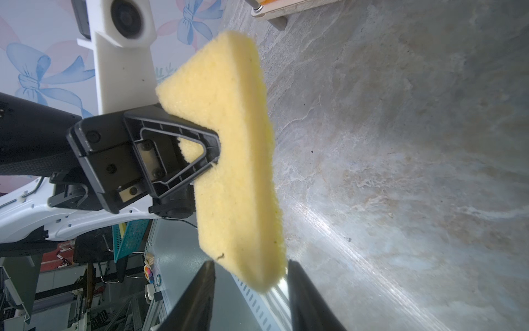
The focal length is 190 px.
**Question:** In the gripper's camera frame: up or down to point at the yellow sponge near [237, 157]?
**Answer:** up

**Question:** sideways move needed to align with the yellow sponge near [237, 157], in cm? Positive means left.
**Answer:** 0.6

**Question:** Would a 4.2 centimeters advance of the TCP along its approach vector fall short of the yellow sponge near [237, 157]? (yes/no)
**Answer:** No.

